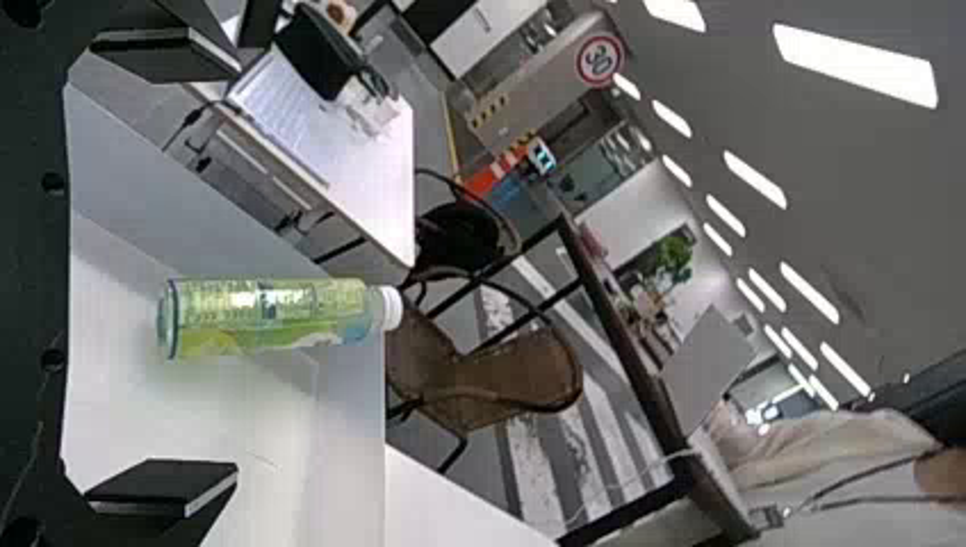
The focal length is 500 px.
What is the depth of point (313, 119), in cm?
113.2
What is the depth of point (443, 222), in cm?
167.3
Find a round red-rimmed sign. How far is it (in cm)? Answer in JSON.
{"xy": [602, 60], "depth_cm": 443.9}
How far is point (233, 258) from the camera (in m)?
0.417
